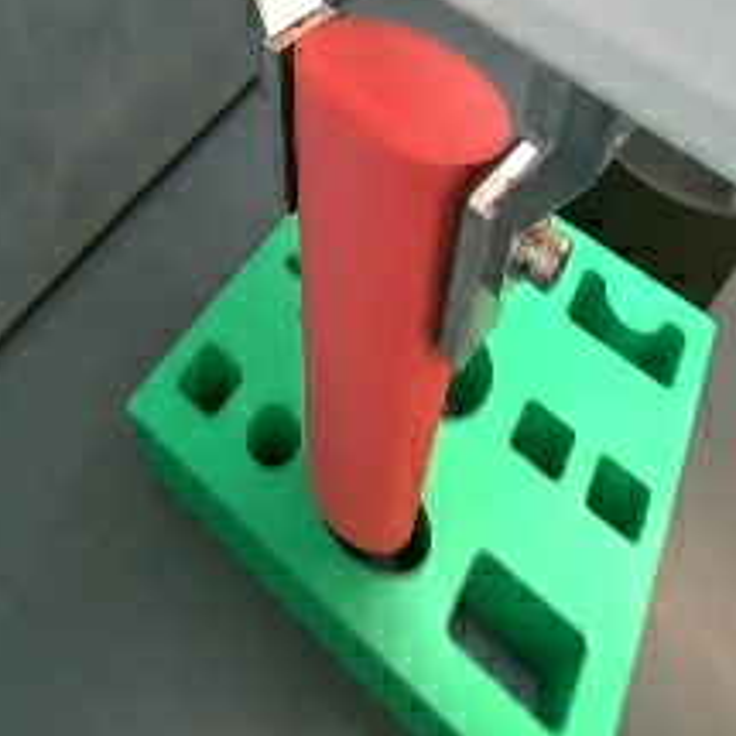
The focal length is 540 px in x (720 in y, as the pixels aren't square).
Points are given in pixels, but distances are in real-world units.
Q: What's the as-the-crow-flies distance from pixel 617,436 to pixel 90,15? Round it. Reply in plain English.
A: The distance of pixel 617,436 from pixel 90,15 is about 37 centimeters.
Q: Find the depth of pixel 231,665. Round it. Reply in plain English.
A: From where the picture was taken, pixel 231,665 is about 25 centimeters away.
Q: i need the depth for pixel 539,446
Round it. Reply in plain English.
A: The distance from the camera to pixel 539,446 is 29 centimeters.
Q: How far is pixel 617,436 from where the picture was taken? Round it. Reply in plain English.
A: The depth of pixel 617,436 is 27 centimeters.
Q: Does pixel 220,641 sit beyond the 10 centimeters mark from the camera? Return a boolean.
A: true
